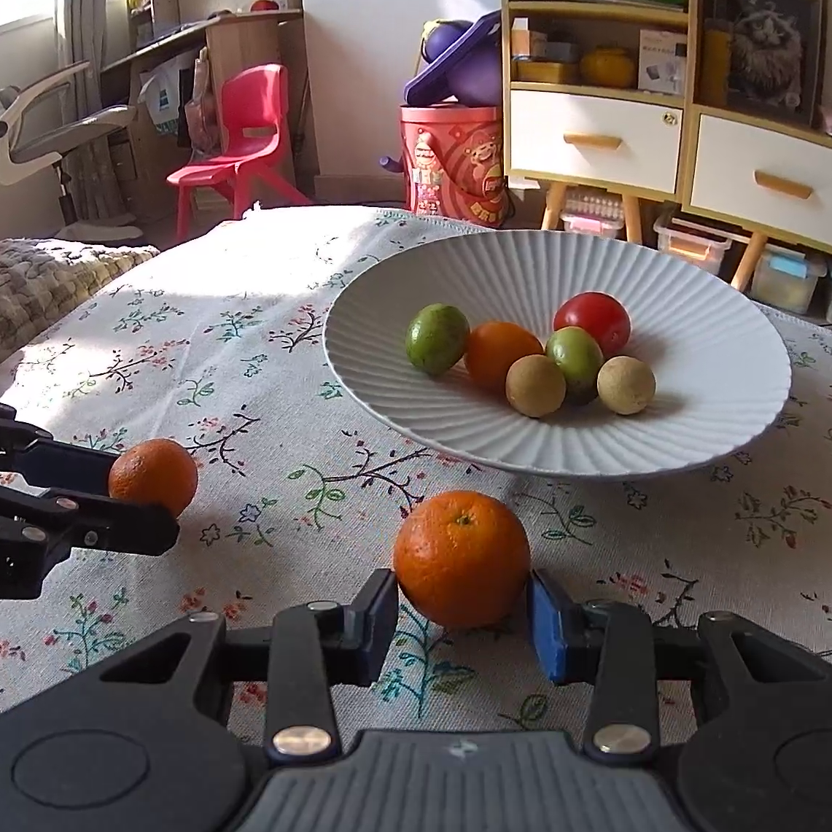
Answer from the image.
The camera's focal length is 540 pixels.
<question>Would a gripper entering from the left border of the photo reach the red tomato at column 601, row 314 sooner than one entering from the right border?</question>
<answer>no</answer>
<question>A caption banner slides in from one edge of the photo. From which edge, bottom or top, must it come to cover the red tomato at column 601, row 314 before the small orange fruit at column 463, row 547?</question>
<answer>top</answer>
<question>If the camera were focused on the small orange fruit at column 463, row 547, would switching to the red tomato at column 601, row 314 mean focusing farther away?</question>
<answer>yes</answer>
